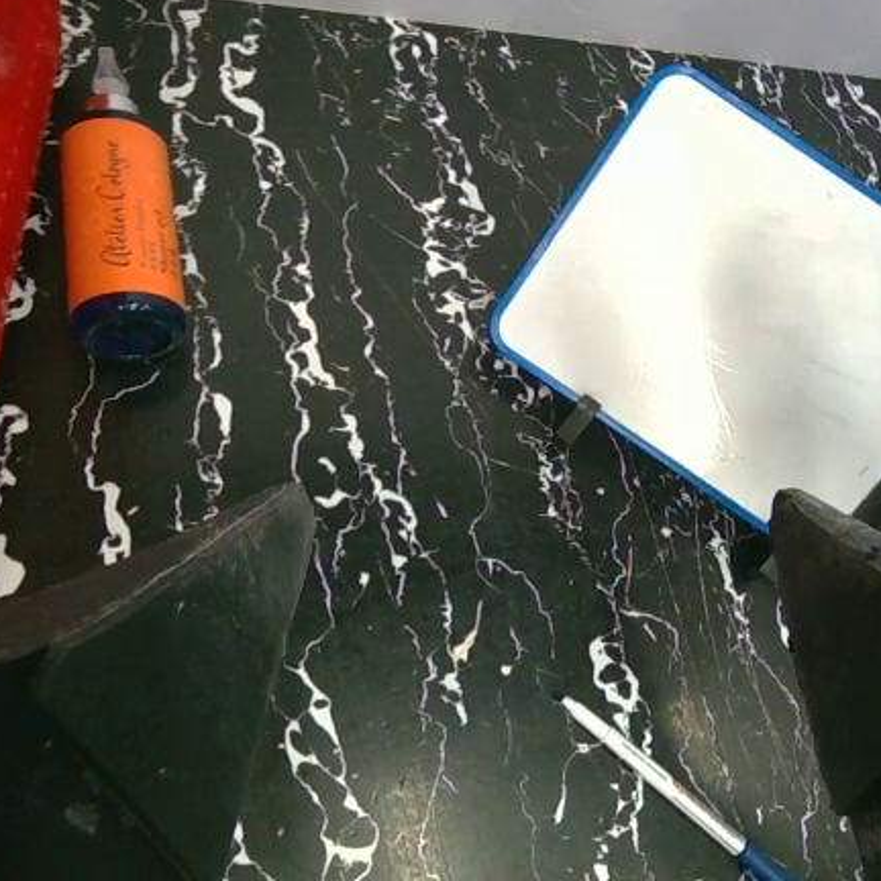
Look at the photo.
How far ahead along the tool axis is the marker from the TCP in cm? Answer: 3 cm.
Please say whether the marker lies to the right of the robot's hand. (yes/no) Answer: Yes.
